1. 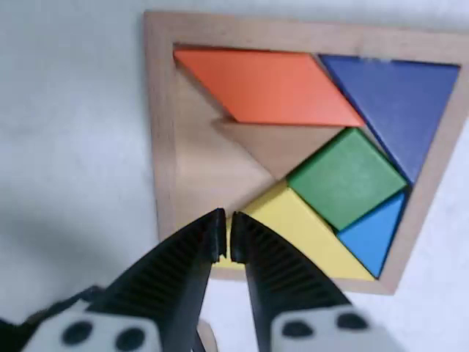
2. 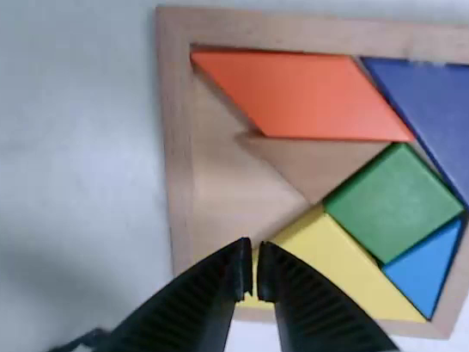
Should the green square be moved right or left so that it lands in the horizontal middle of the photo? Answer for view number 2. left
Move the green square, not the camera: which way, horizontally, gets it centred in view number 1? left
